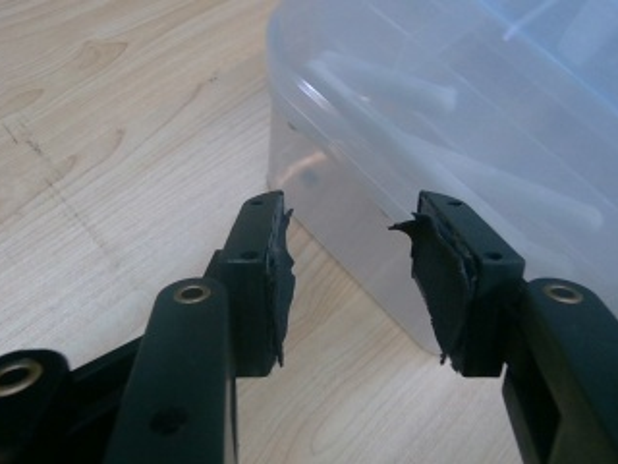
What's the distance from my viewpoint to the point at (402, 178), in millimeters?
approximately 164 millimeters

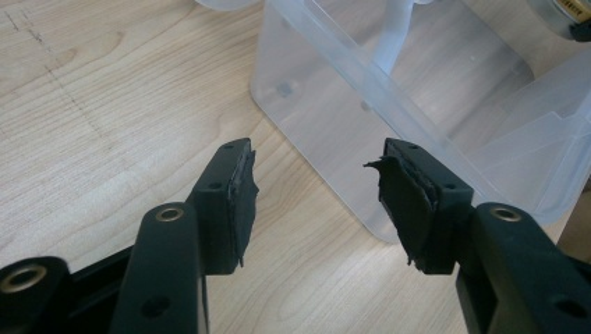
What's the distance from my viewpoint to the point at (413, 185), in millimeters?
approximately 87 millimeters

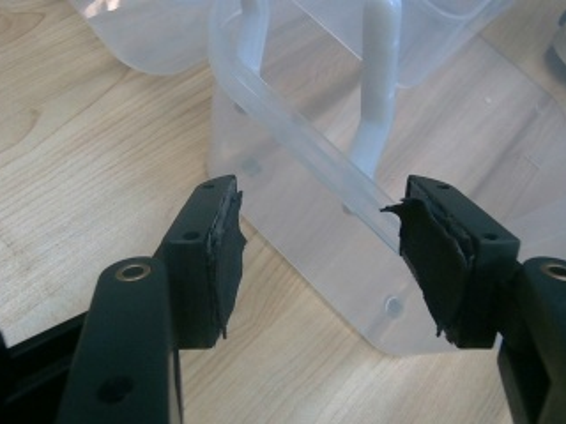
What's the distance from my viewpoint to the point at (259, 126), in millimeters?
approximately 165 millimeters

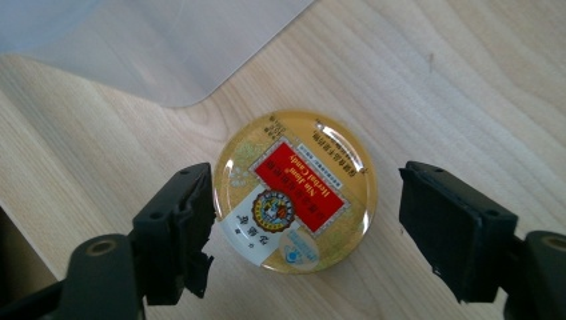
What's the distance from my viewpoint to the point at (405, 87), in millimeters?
approximately 141 millimeters

